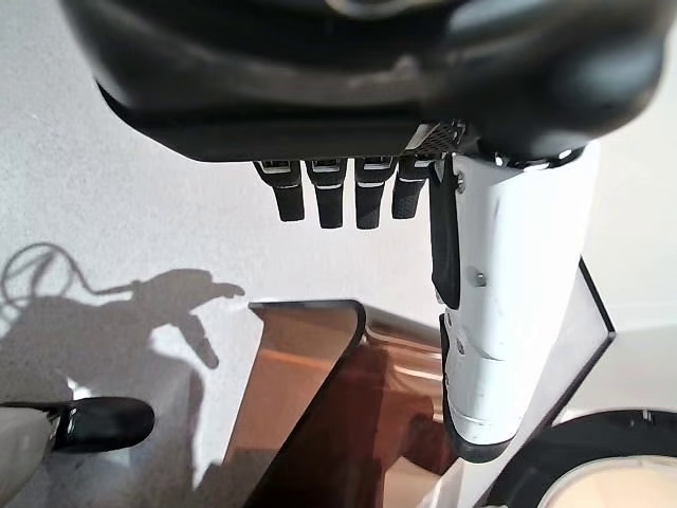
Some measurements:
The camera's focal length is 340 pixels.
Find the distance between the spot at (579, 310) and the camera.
About 140.5 centimeters

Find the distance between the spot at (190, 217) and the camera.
About 57.8 centimeters

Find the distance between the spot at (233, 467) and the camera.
About 50.5 centimeters

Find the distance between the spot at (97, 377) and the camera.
About 44.6 centimeters

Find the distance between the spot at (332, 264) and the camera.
About 71.9 centimeters

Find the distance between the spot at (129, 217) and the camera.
About 52.3 centimeters

